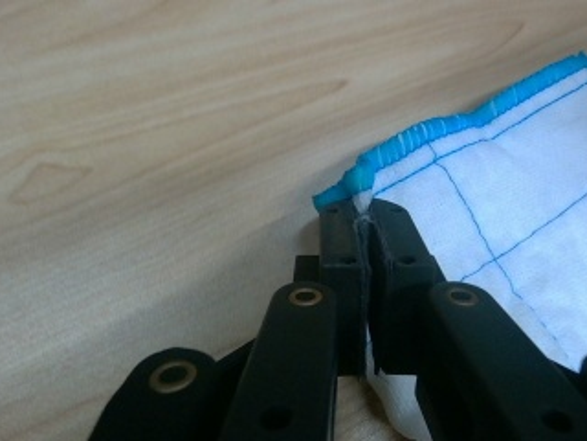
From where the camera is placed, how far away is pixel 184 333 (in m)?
0.107

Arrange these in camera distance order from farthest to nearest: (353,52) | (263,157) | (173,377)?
(353,52) > (263,157) > (173,377)

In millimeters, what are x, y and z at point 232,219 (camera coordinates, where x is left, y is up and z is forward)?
(18, 0, 121)

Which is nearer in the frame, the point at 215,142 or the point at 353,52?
the point at 215,142

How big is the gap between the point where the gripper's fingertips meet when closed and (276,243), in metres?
0.024

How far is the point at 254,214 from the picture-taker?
0.123 meters

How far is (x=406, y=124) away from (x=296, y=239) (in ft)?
0.205

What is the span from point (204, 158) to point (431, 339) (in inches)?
3.54

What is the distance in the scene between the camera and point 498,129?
129mm

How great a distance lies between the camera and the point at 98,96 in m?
0.134

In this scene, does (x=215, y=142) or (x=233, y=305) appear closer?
(x=233, y=305)

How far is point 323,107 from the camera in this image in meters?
0.143

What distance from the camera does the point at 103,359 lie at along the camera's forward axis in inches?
4.03

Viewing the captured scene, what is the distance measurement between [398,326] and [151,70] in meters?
0.119

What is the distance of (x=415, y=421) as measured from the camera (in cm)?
8.4

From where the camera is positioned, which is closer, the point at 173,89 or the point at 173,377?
the point at 173,377

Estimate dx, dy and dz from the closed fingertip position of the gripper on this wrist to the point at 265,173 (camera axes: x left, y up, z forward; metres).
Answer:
(0.027, 0.023, 0.016)

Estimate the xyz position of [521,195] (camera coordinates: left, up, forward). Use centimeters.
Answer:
(-7.1, 0.8, 11.8)

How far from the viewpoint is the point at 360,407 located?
97 mm

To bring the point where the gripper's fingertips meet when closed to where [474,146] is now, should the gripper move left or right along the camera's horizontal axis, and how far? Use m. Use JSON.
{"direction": "right", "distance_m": 0.039}

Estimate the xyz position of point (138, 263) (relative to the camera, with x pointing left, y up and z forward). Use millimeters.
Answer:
(42, -12, 113)

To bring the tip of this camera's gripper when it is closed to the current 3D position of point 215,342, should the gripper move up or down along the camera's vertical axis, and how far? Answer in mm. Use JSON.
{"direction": "down", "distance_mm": 25}

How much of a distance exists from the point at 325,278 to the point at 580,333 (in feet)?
0.235

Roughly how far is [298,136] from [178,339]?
0.242ft

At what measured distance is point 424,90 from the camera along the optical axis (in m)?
0.152

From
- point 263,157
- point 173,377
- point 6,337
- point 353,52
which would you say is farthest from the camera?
point 353,52

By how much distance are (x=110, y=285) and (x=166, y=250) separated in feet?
0.054
